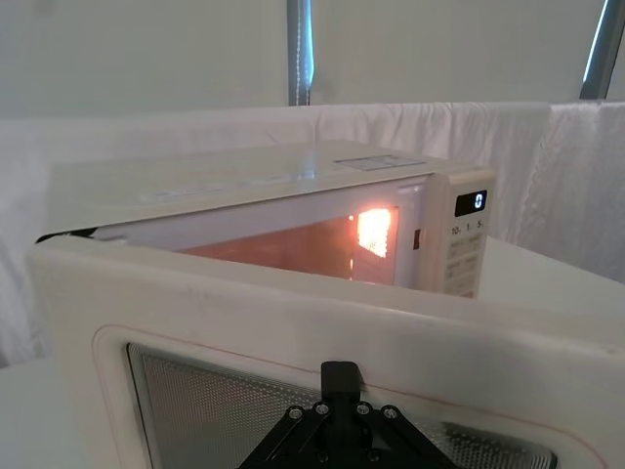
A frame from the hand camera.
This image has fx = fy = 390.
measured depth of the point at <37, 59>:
67.8 cm
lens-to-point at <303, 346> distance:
17.5 cm
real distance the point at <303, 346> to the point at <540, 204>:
121.7 cm
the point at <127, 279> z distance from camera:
18.9 cm
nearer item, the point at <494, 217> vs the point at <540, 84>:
The point at <494, 217>
